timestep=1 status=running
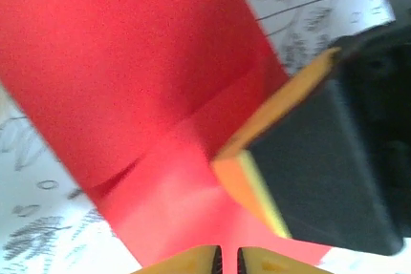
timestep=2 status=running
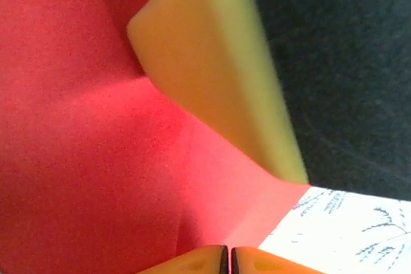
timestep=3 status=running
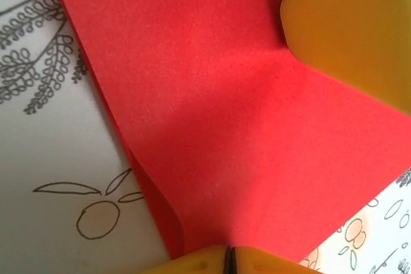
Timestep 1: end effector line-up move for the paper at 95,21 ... left by 4.8 cm and up by 4.7 cm
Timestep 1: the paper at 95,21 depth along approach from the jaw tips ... 6.8 cm
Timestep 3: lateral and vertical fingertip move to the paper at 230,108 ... left by 0.0 cm and up by 3.8 cm
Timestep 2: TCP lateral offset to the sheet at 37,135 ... left by 3.6 cm
